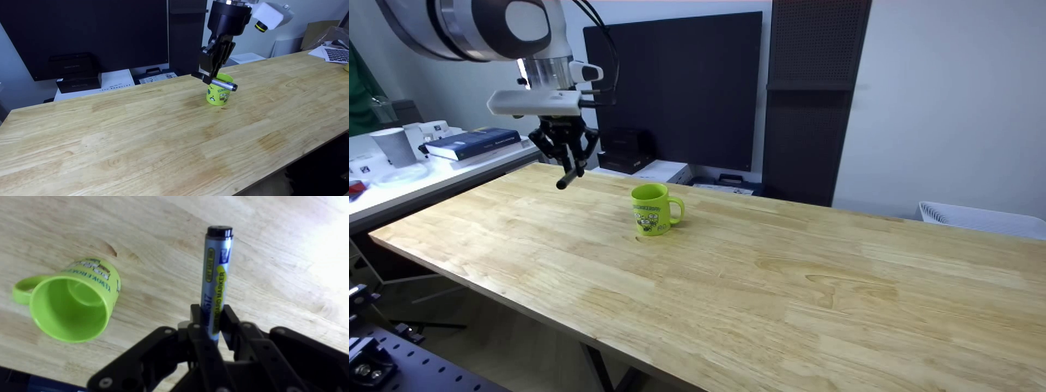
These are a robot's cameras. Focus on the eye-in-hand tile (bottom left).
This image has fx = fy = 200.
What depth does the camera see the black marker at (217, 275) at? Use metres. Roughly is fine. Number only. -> 0.14
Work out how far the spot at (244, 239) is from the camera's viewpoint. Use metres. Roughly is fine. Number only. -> 0.31
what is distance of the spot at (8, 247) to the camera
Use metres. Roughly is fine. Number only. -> 0.28
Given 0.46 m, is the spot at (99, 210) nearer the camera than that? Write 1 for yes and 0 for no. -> 1
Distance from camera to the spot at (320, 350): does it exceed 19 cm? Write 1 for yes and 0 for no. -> 0
